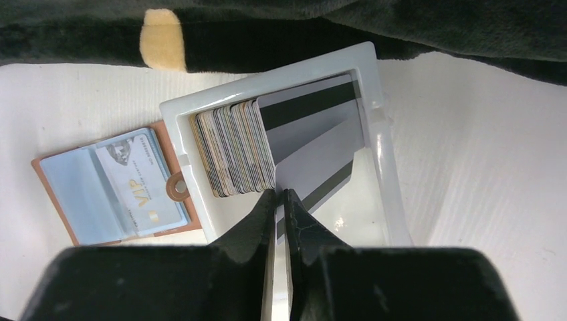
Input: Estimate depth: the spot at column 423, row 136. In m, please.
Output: Its depth is about 0.214 m.
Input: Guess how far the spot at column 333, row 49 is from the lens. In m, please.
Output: It's 0.191 m away.
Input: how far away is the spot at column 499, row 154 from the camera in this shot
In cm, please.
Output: Close to 20.8 cm.
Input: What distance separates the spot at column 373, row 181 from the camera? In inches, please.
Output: Its depth is about 9.0 in.
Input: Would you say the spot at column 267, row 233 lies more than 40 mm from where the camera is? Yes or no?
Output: Yes.
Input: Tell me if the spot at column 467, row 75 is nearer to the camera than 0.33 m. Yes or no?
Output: Yes.
